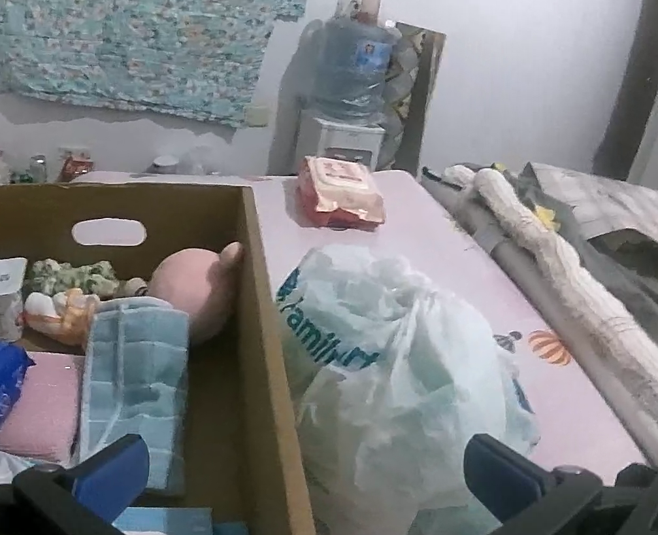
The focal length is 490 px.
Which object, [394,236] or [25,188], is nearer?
[25,188]

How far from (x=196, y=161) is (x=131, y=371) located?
5.166ft

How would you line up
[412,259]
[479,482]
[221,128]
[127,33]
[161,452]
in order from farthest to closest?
[221,128]
[127,33]
[412,259]
[161,452]
[479,482]

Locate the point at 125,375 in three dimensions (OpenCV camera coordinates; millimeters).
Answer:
(-147, 76, 326)

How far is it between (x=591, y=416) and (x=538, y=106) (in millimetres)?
2177

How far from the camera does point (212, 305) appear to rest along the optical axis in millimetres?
390

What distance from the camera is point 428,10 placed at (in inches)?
72.90

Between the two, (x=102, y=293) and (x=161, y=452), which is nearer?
(x=161, y=452)

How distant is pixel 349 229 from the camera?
2.367 feet

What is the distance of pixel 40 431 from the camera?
0.923 feet

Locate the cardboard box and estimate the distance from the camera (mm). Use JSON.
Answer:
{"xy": [262, 350], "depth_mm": 280}

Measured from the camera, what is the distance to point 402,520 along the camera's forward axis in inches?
9.99

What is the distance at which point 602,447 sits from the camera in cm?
41.3

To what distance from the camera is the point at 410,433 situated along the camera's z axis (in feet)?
0.854

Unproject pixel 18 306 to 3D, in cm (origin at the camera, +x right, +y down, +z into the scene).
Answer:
(-28.0, 2.8, 37.8)

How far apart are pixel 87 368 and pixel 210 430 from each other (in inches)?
4.08

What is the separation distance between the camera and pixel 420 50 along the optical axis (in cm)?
181.5

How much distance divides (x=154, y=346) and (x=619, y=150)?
2807mm
